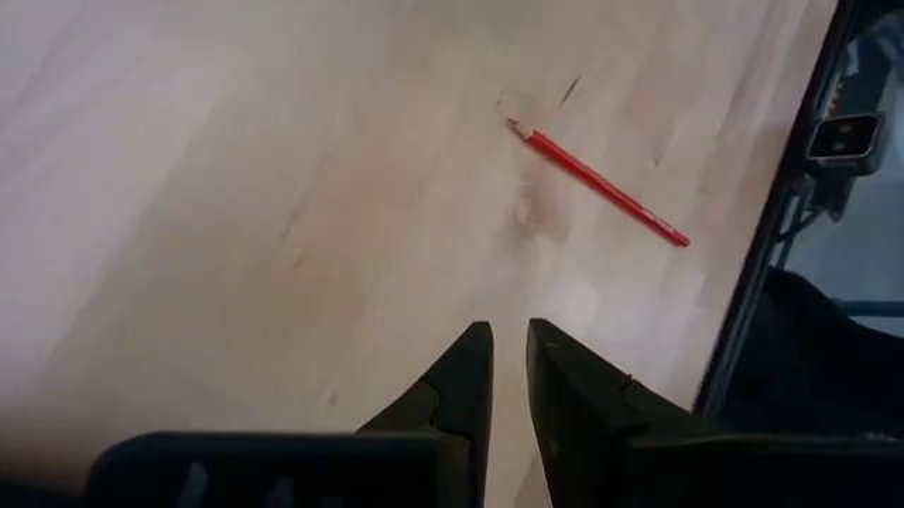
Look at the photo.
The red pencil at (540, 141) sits 0.263 metres from the camera.
